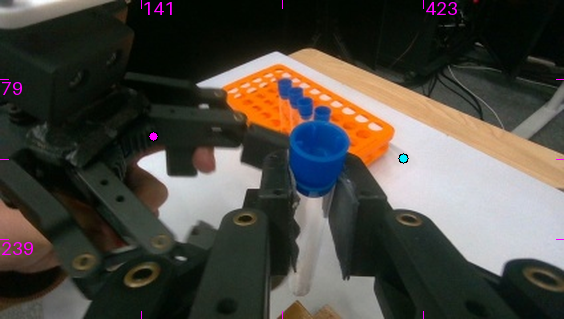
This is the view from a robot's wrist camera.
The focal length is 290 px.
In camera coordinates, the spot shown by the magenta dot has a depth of 13.9 centimeters.
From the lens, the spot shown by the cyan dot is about 37.8 centimeters away.
